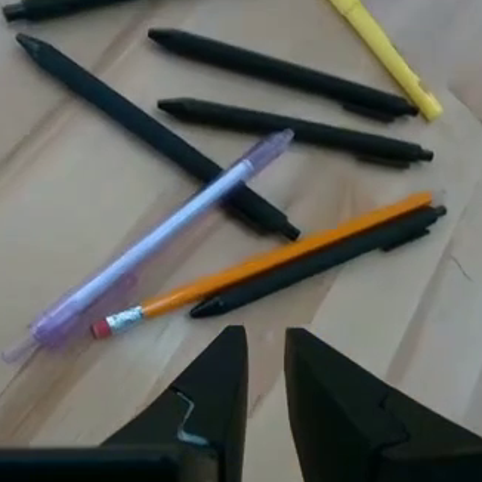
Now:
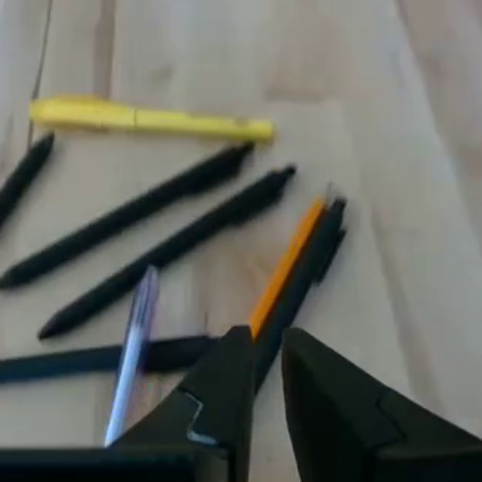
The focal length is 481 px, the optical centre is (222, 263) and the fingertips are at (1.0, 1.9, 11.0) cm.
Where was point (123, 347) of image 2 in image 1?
[223, 171]
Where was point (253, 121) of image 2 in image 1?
[430, 95]
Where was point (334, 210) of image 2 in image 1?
[433, 212]
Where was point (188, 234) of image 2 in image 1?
[323, 134]
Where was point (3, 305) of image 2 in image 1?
[145, 54]
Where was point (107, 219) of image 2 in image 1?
[276, 64]
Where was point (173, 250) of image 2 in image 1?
[305, 135]
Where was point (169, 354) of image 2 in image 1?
[252, 205]
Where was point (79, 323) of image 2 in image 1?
[198, 122]
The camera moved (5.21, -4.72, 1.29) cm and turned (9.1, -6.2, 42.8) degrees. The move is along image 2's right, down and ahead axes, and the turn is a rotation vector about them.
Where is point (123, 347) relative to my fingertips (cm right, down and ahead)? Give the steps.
Match in image 1: (223, 171)
Lens distortion: small
Corrected for the turn = (223, 171) rotated by (-9.1, 6.2, -42.8) degrees = (235, 247)
Parallax in x = 235 − 123 = 112 px
Pixels from centre = 235 − 222 = 13 px
Depth = (focal length × move right − pixels from centre × move ahead) / parallax = (481 × 5.21 − 13 × 1.29) / 112 = (2506.01 − 16.77) / 112 = 2489.24 / 112 = 22.2 cm
Right of the camera = (x − centre x) × depth / focal length = (123 − 222) × 22.2 / 481 = -4.6 cm
Down from the camera = (y − centre y) × depth / focal length = (347 − 263) × 22.2 / 481 = 3.9 cm
Offset = (right, down, depth) − fingertips = (-4.6, 3.9, 22.2) − (1.0, 1.9, 11.0) = (-5.6, 2.0, 11.2) cm
Would closing now pinch that exact spot? no
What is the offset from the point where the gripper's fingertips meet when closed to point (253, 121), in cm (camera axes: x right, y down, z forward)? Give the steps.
Match in image 1: (430, 95)
Lens distortion: small
Corrected for the turn = (430, 95) rotated by (-9.1, 6.2, -42.8) degrees = (333, 56)
Parallax in x = 333 − 253 = 80 px
Pixels from centre = 333 − 222 = 111 px
Depth = (focal length × move right − pixels from centre × move ahead) / parallax = (481 × 5.21 − 111 × 1.29) / 80 = (2506.01 − 143.19) / 80 = 2362.82 / 80 = 29.5 cm
Right of the camera = (x − centre x) × depth / focal length = (253 − 222) × 29.5 / 481 = 1.9 cm
Down from the camera = (y − centre y) × depth / focal length = (121 − 263) × 29.5 / 481 = -8.7 cm
Offset = (right, down, depth) − fingertips = (1.9, -8.7, 29.5) − (1.0, 1.9, 11.0) = (0.9, -10.6, 18.5) cm
Would closing now pinch that exact spot? no
